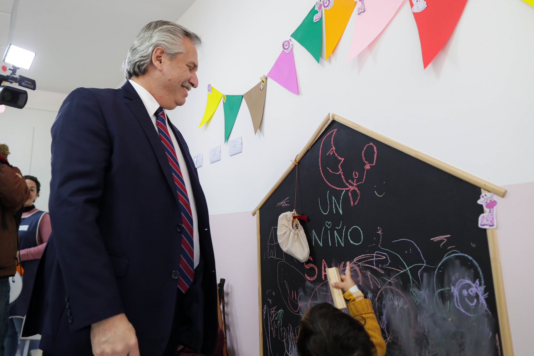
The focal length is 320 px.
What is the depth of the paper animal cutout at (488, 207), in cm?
95.5
